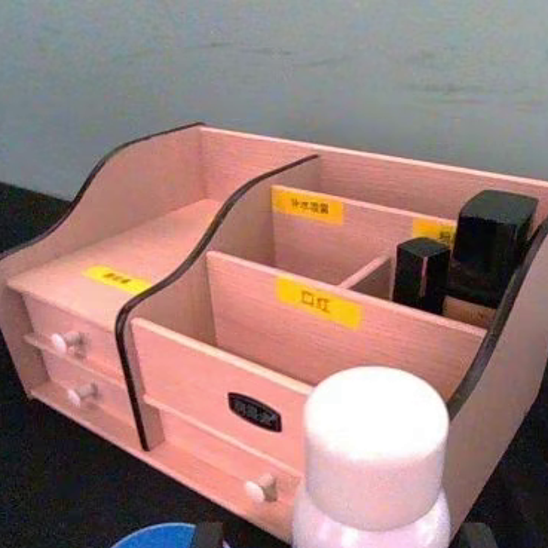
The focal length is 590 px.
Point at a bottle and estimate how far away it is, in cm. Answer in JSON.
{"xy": [372, 516], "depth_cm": 13.8}
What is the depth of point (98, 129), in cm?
63.8
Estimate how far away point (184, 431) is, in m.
0.321
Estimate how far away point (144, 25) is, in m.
0.533
